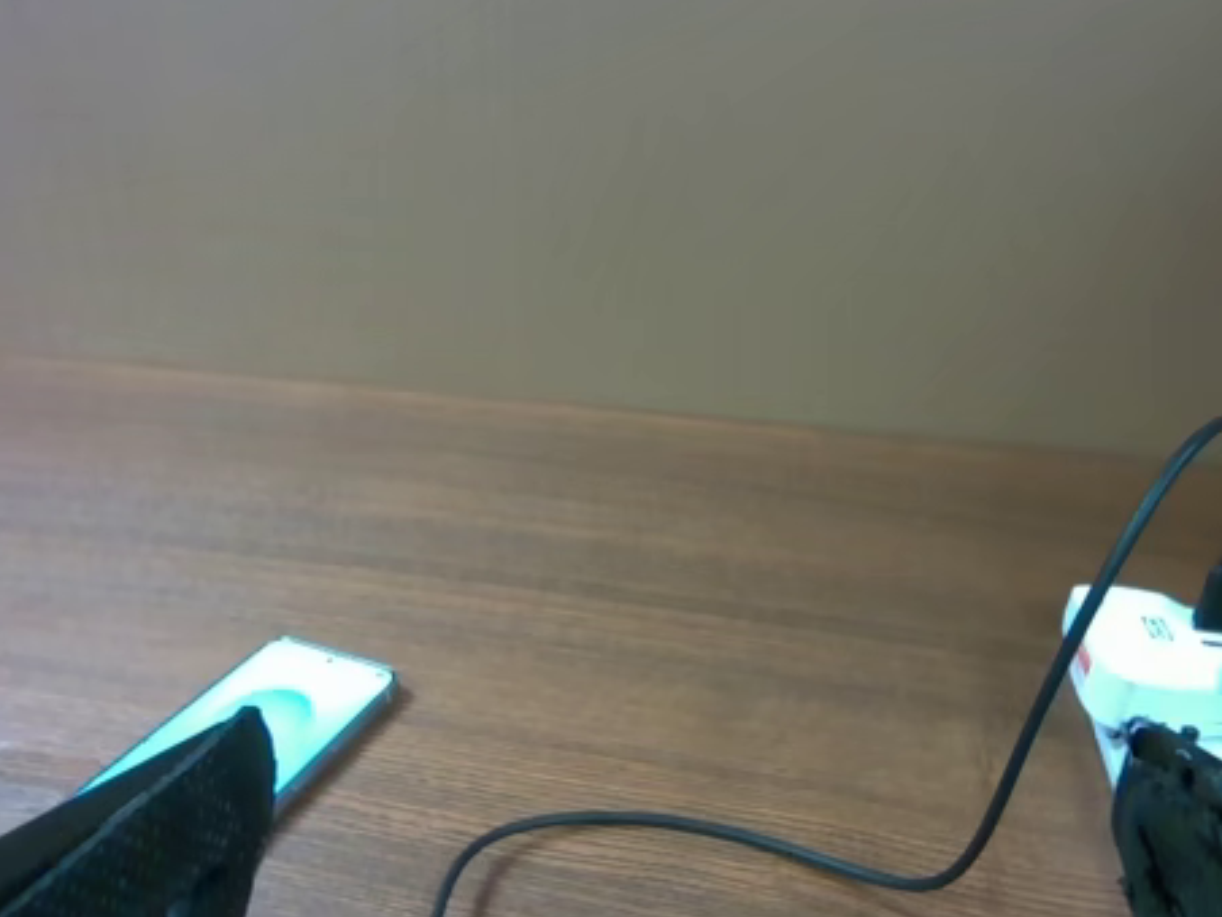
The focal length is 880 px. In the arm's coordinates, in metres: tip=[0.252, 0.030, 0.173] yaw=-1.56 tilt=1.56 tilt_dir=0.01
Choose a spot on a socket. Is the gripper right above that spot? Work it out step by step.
Socket: at (1182, 655)
Going straight down, the gripper lands: below the picture
Error right in the picture ≈ 0.185 m
Error up in the picture ≈ 0.189 m
Picture right, in the arm's axes = (cos(yaw), sin(yaw)) = (cos(-1.56), sin(-1.56)) = (0.011, -1.000)
Picture up, in the arm's axes = (-sin(yaw), cos(yaw)) = (1.000, 0.011)
Move = error right × picture right + error up × picture up = 0.185 × (0.011, -1.000) + 0.189 × (1.000, 0.011) = (0.191, -0.183) m
Target = tip + move = (0.252, 0.030) + (0.191, -0.183) = (0.443, -0.153) m
Length of the move = √(0.191² + (-0.183)²) = 0.265 m
Lined up (within 0.02 m)? 0.265 ≥ 0.02, so no
